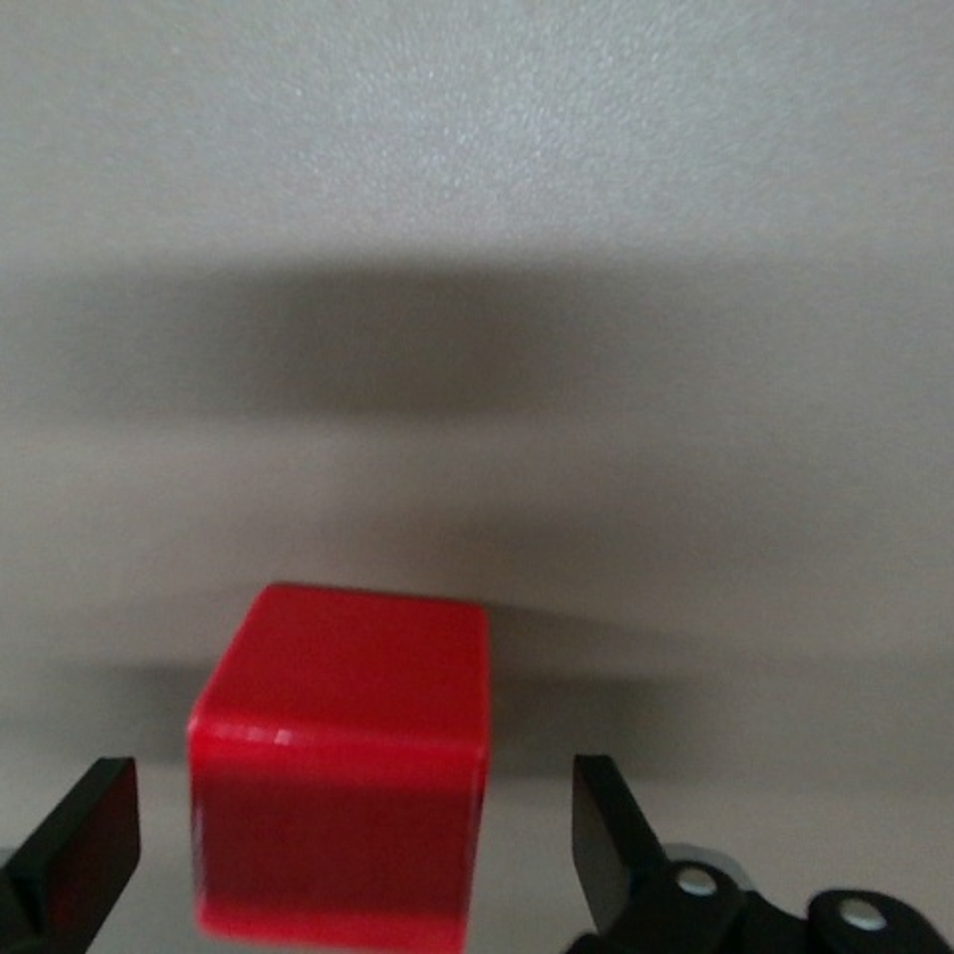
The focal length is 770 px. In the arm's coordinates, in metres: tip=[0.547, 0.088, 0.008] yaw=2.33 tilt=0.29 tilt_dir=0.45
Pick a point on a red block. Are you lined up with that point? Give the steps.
Red block: at (342, 786)
Going straight down, the gripper lands at: (355, 776)
Offset right in the picture ≈ 0.005 m
Offset up in the picture ≈ 0.031 m
Picture right, in the arm's axes = (cos(yaw), sin(yaw)) = (cos(2.33), sin(2.33)) = (-0.688, 0.725)
Picture up, in the arm's axes = (-sin(yaw), cos(yaw)) = (-0.725, -0.688)
Move = offset right * picture right + offset up * picture up = 0.005 * (-0.688, 0.725) + 0.031 * (-0.725, -0.688) = (-0.026, -0.018) m
Target = tip + move = (0.547, 0.088) + (-0.026, -0.018) = (0.521, 0.070) m
Distance to move = sqrt((-0.026)^2 + (-0.018)^2) = 0.032 m
Lined up (within 0.02 m)? 0.032 >= 0.02, so no
